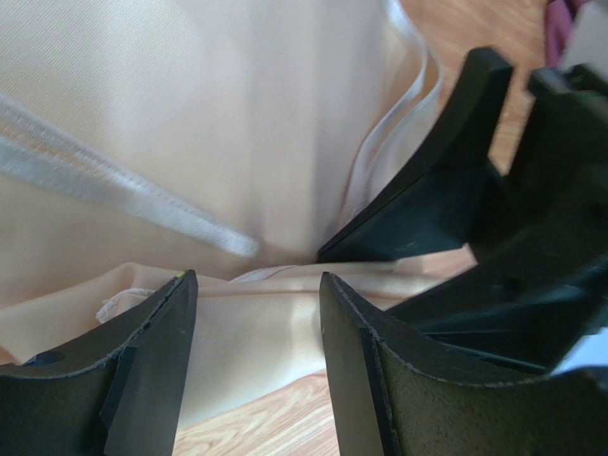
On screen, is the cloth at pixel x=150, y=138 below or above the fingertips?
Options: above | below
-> above
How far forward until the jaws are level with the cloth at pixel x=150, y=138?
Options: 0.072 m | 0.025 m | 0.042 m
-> 0.042 m
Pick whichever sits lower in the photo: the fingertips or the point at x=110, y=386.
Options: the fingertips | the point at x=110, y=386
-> the point at x=110, y=386
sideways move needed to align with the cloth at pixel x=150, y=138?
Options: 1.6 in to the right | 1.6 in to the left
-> 1.6 in to the left
